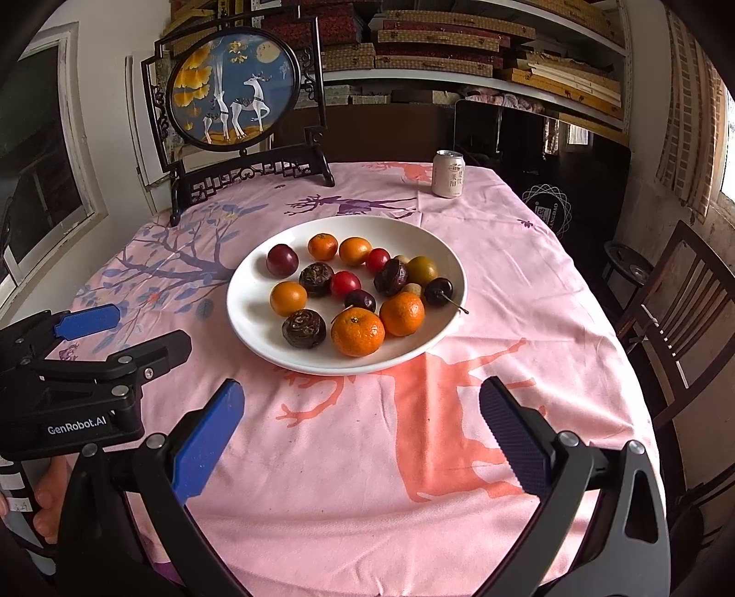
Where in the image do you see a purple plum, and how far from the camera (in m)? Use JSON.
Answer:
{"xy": [281, 260], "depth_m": 0.321}

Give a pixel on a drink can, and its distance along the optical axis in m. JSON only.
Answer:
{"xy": [448, 173], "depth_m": 0.495}

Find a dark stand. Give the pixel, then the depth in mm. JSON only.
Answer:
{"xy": [234, 90], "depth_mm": 444}

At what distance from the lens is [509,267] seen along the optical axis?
345 millimetres

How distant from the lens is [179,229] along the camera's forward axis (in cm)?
50.0

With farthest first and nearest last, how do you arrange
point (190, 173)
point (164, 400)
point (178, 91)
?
point (190, 173) > point (178, 91) > point (164, 400)

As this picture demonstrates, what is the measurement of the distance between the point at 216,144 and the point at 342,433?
24.93 inches

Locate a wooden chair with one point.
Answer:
(675,312)

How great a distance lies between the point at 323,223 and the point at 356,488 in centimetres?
33.0

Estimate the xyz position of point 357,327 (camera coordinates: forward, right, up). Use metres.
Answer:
(0.231, -0.005, -0.022)

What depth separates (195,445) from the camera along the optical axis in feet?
0.21

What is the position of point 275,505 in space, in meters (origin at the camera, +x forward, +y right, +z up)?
(0.156, -0.063, -0.147)

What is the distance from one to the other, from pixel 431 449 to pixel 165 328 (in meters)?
0.32

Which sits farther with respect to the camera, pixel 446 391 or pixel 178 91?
pixel 178 91

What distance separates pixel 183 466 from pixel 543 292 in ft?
1.21

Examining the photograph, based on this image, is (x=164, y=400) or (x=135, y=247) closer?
(x=164, y=400)

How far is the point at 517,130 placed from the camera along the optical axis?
926 mm

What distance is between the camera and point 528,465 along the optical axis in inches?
2.57

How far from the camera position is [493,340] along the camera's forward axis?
260 millimetres

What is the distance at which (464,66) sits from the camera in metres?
0.87

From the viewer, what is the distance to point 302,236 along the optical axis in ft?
1.24

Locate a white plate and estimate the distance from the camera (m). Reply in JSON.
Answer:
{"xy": [248, 317], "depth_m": 0.274}

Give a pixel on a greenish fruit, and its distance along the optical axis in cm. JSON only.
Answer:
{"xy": [421, 270], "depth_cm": 29.0}
